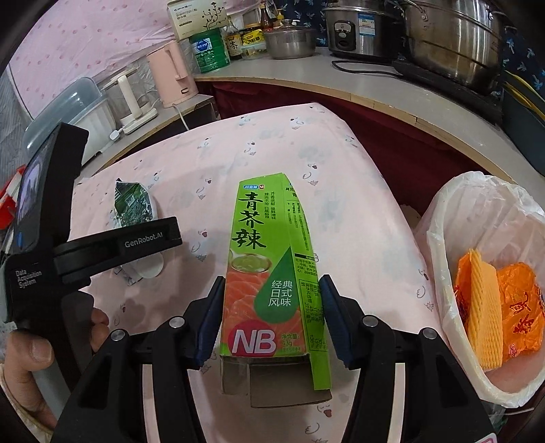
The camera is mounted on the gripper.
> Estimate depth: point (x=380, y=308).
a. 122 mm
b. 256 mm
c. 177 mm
a
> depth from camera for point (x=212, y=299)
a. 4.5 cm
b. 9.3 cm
b
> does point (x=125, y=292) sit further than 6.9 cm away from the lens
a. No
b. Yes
b
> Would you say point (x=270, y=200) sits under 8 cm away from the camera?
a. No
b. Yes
a
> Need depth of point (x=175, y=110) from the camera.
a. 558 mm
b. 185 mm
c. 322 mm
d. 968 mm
a
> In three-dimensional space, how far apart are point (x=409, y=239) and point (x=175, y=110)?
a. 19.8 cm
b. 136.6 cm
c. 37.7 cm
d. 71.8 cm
d
